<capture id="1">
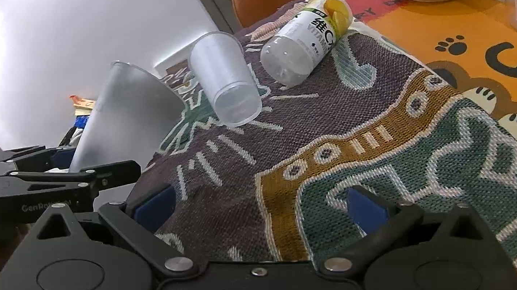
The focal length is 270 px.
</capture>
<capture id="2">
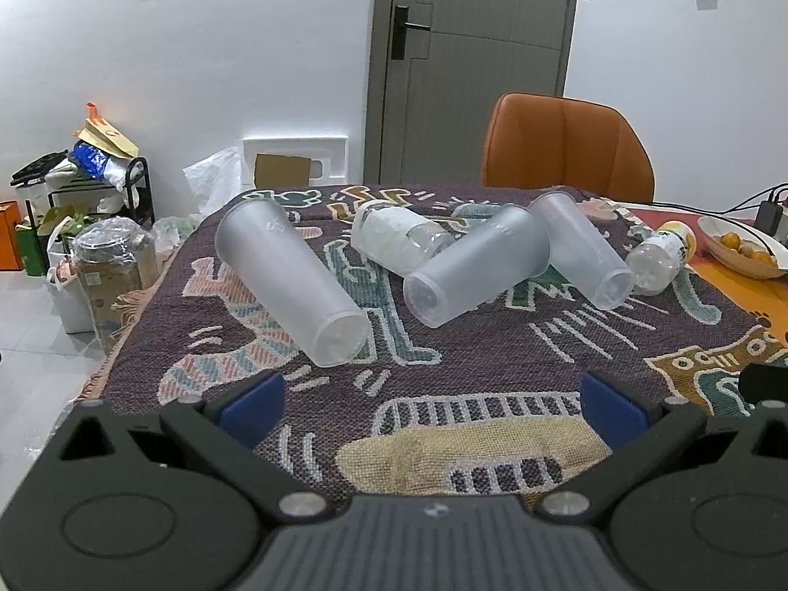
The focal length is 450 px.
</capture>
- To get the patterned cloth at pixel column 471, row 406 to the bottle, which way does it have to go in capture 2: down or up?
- Up
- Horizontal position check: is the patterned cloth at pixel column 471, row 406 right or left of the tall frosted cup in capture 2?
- Right
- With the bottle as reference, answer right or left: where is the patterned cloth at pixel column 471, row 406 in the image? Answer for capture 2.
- Left
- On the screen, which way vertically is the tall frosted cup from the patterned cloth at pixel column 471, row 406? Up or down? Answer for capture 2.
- Up
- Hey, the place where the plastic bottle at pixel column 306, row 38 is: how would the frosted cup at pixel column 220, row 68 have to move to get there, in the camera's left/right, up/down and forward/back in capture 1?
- Right by 0.098 meters / up by 0.027 meters / back by 0.029 meters
